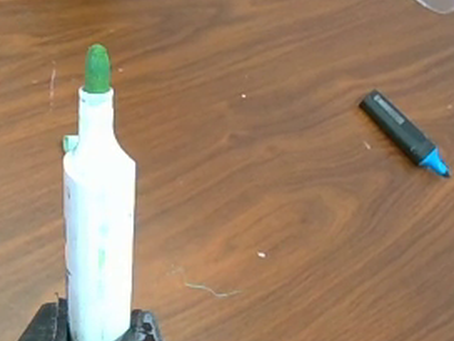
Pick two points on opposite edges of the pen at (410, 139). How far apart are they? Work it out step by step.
Physical size: about 9.8 cm
Endpoints: (366, 95), (447, 176)
Size in pixels = sqrt((447 - 366)^2 + (176 - 95)^2) = 115 px
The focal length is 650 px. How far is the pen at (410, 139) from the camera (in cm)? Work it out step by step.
Depth = focal length * physical size / size in pixels = 650 * 9.8 / 115 = 55.4 cm
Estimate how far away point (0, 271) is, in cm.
39.7
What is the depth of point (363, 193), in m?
0.531
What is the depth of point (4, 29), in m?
0.476
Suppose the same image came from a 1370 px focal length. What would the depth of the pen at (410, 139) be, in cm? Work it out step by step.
Depth = focal length * physical size / size in pixels = 1370 * 9.8 / 115 = 116.7 cm
